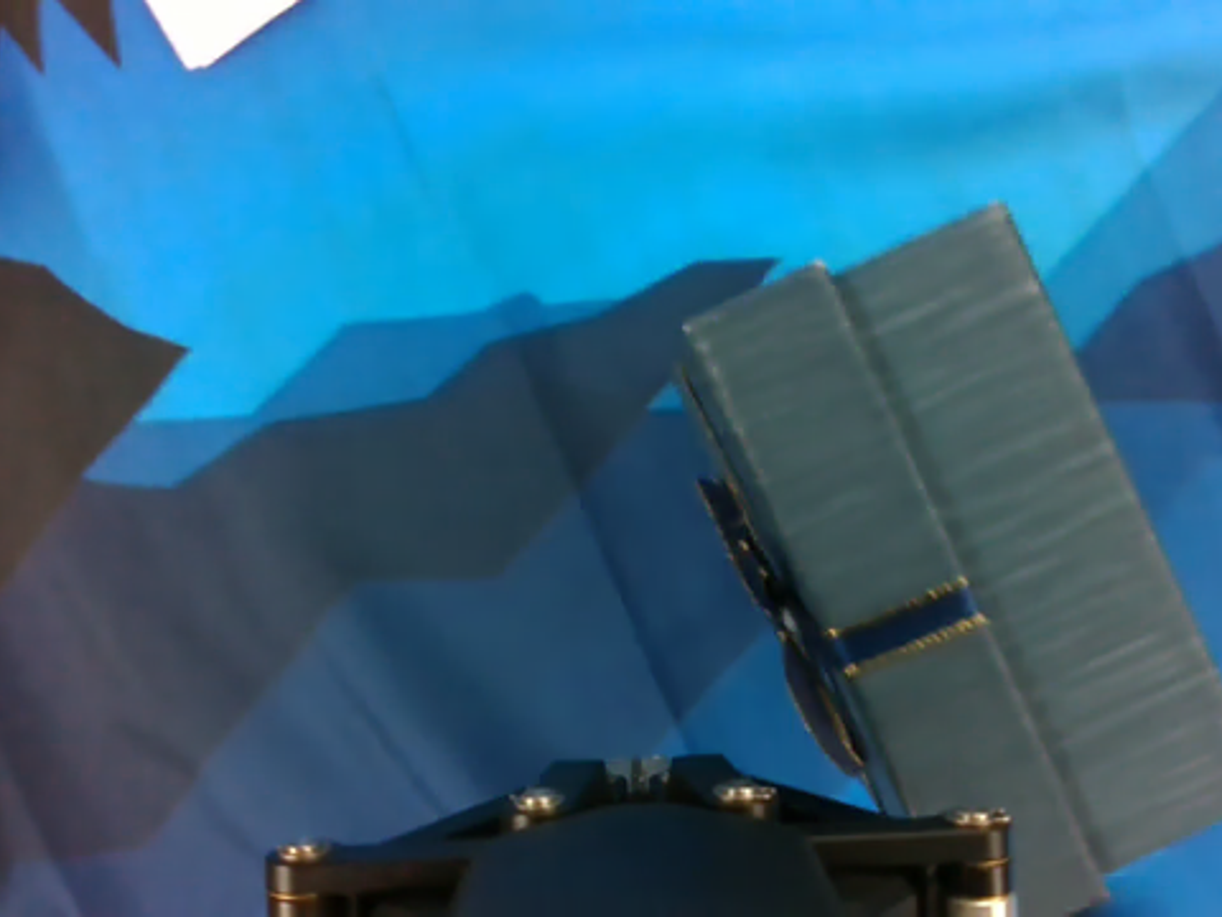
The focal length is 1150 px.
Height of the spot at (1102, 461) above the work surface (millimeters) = 142
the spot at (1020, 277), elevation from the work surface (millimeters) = 143
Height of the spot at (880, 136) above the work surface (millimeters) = 0
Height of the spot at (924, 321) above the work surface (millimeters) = 145
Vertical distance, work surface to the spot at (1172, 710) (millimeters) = 143
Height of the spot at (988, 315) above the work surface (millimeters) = 144
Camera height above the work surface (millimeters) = 392
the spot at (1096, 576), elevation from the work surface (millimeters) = 143
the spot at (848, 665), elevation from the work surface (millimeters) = 151
